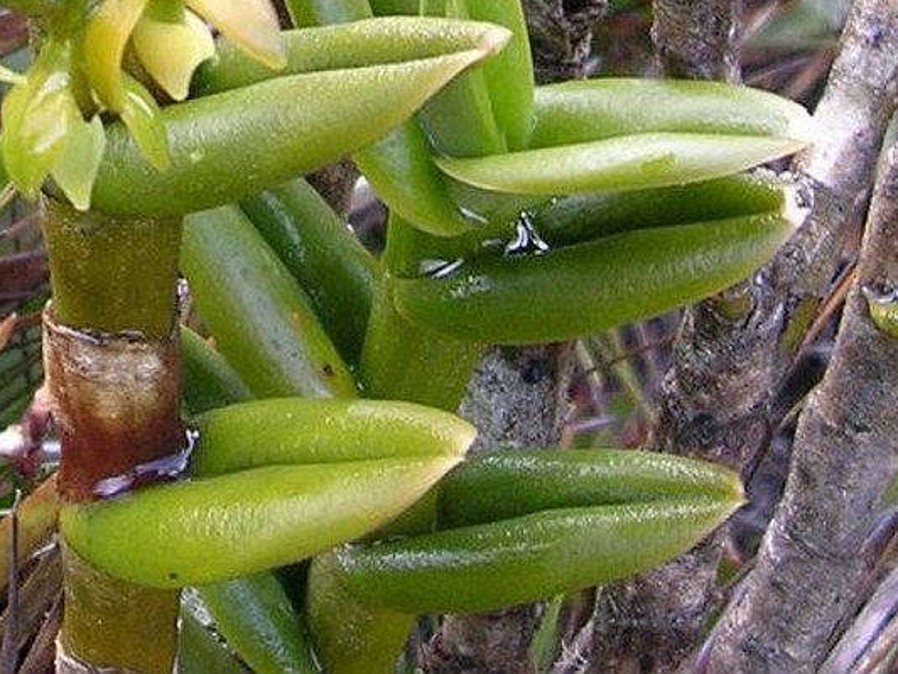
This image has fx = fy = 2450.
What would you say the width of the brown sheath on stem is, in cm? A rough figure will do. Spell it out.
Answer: one centimetre
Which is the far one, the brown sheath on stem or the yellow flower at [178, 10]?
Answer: the brown sheath on stem
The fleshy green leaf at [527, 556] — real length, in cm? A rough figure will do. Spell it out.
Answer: four centimetres
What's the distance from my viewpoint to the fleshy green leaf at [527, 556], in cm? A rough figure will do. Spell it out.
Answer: twenty-four centimetres
